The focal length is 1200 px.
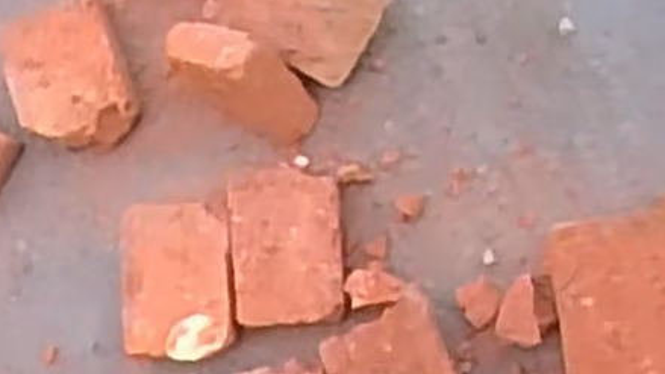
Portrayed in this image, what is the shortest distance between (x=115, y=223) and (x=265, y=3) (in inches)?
10.58

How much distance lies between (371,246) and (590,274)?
0.236 metres

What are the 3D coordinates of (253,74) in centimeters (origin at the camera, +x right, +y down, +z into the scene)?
(-7.2, -10.3, 111.3)

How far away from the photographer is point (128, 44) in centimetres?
123.6

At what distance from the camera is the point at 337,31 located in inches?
44.60

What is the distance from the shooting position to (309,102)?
1.167 m

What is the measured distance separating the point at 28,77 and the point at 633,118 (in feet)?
1.911

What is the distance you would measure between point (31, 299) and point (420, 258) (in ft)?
1.278

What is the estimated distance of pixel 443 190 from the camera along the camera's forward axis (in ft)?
3.851

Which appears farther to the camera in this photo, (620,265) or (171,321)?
(171,321)

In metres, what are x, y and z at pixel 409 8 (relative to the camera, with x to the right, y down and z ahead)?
(0.078, -0.180, 1.209)

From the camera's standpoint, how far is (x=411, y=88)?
1186 millimetres

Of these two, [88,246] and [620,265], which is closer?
[620,265]

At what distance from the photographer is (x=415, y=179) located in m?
1.176

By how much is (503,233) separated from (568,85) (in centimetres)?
16.0

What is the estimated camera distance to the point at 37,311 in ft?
3.980

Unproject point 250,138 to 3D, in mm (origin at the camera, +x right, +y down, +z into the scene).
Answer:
(-80, -47, 1189)

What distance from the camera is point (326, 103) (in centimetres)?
118.3

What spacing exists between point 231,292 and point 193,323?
0.148 feet

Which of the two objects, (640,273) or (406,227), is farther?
(406,227)

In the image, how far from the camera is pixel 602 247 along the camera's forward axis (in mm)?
999
